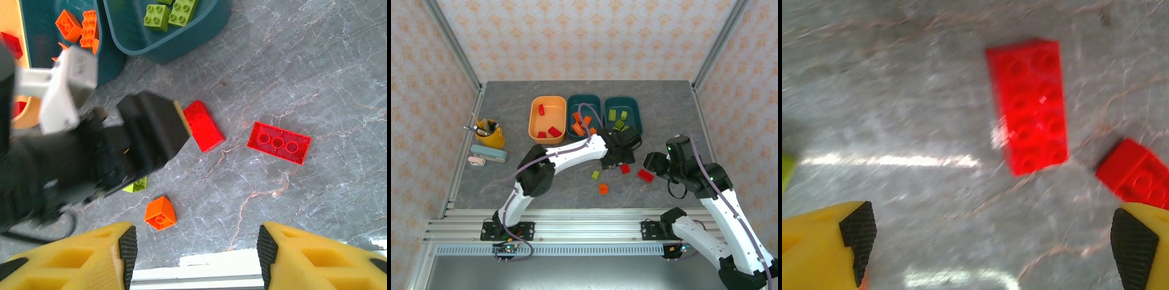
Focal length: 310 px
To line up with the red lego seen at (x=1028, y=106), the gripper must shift right.
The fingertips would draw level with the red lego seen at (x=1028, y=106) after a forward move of 6.1 centimetres.
